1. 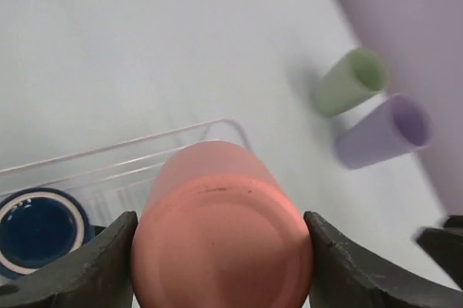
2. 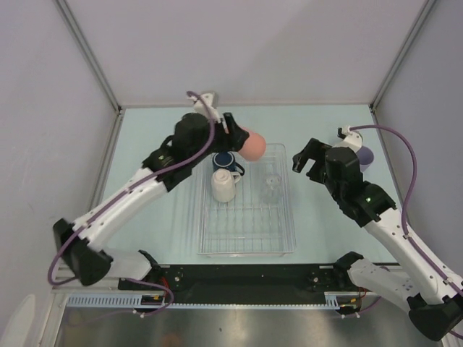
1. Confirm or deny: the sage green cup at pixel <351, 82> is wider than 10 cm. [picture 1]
Nope.
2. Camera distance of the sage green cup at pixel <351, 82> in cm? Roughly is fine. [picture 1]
53
